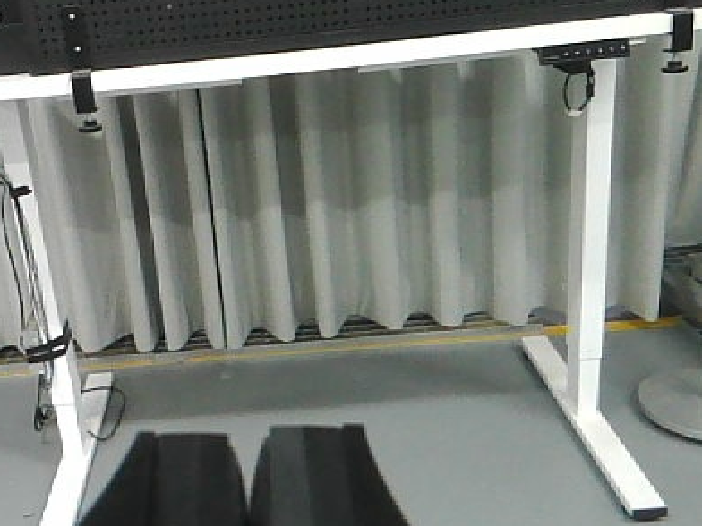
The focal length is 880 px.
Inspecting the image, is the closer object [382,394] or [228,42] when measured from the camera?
[228,42]

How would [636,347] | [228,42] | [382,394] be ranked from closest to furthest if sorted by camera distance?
[228,42]
[382,394]
[636,347]

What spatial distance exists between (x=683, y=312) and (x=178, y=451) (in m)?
2.330

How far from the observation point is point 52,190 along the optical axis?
6.649ft

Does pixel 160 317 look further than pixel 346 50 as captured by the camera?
Yes

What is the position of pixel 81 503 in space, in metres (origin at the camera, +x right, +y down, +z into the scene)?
(-0.509, 0.458, 1.628)

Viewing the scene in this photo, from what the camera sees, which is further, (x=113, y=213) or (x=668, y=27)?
(x=113, y=213)

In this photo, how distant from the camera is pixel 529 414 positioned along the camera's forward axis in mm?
1921

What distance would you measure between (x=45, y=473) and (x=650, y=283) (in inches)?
58.18

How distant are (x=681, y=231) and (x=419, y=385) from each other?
0.867 meters

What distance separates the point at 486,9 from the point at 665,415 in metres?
0.959

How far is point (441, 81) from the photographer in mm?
2033

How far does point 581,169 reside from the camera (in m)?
1.680

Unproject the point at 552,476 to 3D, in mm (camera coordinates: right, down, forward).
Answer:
(371, 399, 1705)

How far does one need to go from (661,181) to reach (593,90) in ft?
2.299

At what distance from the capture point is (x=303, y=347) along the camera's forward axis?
220.5 centimetres

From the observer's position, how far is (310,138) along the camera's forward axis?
2.031 metres

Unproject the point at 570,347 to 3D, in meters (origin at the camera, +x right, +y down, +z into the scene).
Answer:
(0.436, 0.172, 1.845)

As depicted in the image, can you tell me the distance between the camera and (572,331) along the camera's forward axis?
1.821 meters

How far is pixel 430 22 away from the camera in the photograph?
1.314 m

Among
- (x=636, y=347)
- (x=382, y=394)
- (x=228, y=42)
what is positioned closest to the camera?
(x=228, y=42)

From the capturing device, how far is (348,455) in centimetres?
10.8

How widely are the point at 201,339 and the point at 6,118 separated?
0.884 metres
